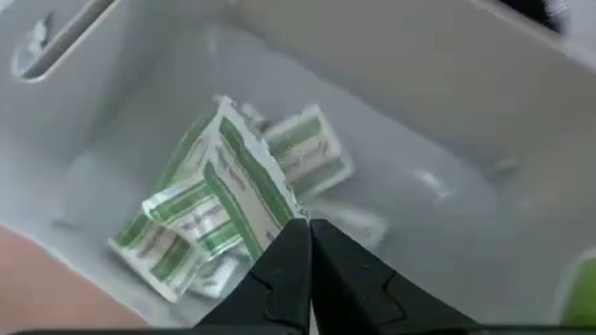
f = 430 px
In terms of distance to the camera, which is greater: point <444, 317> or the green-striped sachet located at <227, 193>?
My answer is the green-striped sachet located at <227, 193>.
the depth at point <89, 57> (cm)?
Close to 15.8 cm.
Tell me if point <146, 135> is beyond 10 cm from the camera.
yes
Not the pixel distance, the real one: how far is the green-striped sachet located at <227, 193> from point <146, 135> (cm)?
About 5.1 cm, straight-line.
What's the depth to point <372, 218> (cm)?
I'd estimate 18.9 cm.
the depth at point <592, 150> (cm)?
I'd estimate 14.6 cm.
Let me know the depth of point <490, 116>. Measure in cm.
Maybe 16.9 cm.
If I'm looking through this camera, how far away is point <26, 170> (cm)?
About 15.4 cm.
